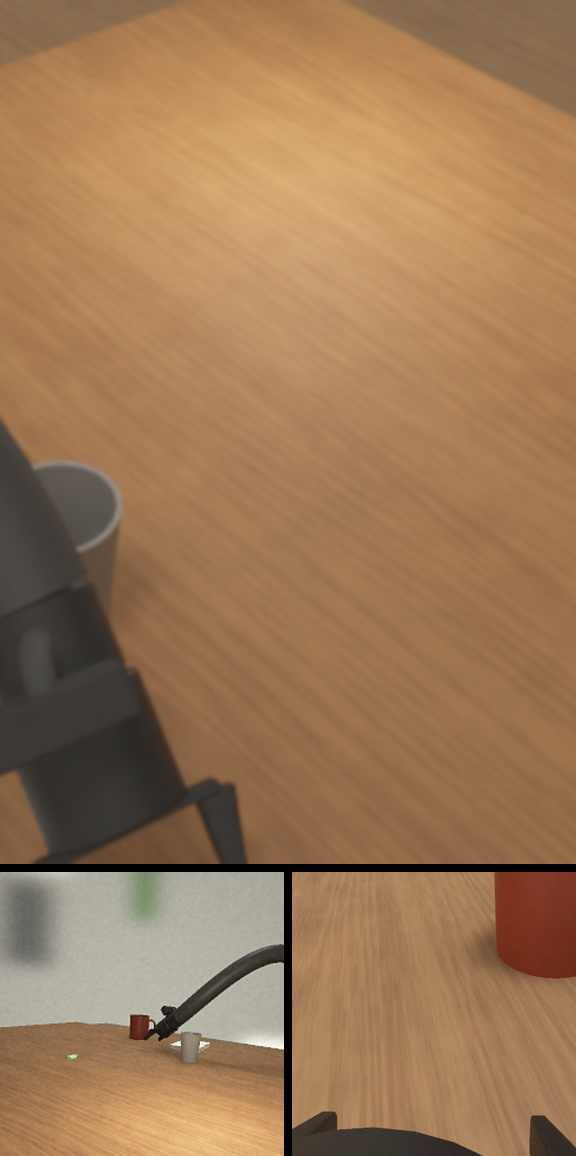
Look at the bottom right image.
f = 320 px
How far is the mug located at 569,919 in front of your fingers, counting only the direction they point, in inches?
That'd be 3.6 in.
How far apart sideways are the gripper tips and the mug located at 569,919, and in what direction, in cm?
That's 7.6 cm right.
